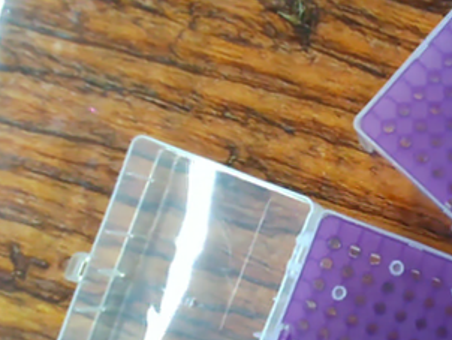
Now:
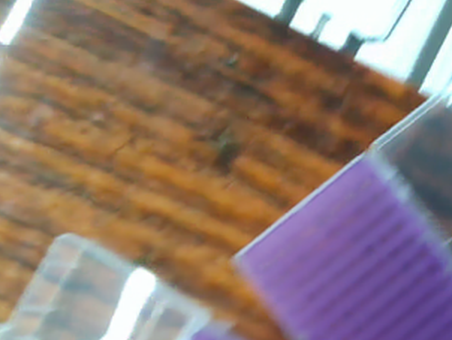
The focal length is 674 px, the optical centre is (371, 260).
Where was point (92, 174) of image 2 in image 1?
[152, 70]
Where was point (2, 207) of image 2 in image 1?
[52, 125]
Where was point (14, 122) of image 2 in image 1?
[50, 22]
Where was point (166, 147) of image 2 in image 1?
[235, 25]
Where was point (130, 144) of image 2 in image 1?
[192, 28]
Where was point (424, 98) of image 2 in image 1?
out of view
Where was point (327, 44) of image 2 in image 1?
out of view
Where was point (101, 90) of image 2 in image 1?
out of view
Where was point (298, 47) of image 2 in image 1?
out of view
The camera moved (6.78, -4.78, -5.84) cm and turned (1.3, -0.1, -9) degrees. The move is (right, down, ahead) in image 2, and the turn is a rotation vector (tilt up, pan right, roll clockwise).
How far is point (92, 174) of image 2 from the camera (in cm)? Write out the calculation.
Match in image 1: (152, 70)
Lens distortion: small
Corrected for the turn = (152, 70) rotated by (-1.3, 0.1, 9) degrees = (186, 55)
Disparity in y = 55 − 174 = -119 px
Pixels from centre = 55 − 260 = -205 px
Depth = (focal length × move down − pixels from centre × move ahead) / disparity = (674 × (-4.78) − (-205) × (-5.84)) / (-119) = (-3221.72 − 1197.2) / (-119) = -4418.92 / (-119) = 37.1 cm
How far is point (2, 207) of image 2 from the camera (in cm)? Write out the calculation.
Match in image 1: (52, 125)
Lens distortion: small
Corrected for the turn = (52, 125) rotated by (-1.3, 0.1, 9) degrees = (79, 93)
Disparity in y = 93 − 207 = -114 px
Pixels from centre = 93 − 260 = -167 px
Depth = (focal length × move down − pixels from centre × move ahead) / disparity = (674 × (-4.78) − (-167) × (-5.84)) / (-114) = (-3221.72 − 975.28) / (-114) = -4197 / (-114) = 36.8 cm
